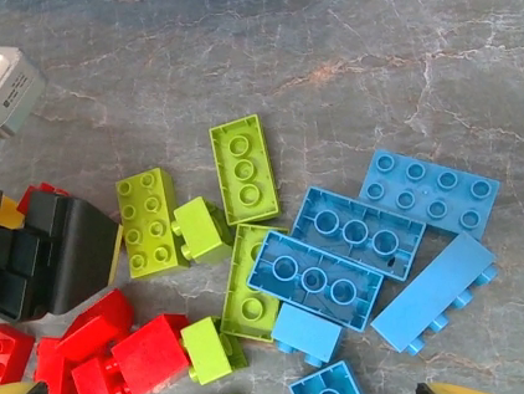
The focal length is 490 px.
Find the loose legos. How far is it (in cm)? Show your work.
Location: (324, 264)
Endpoints: (255, 257), (373, 304)
Size in pixels = √((373 - 255)² + (304 - 257)²) = 127 px
Actual size ≈ 6.5 cm
Depth = focal length × actual size / size in pixels = 490 × 6.5 / 127 = 25.1 cm
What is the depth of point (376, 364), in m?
0.26
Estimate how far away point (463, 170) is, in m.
0.27
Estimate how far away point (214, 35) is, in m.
0.33
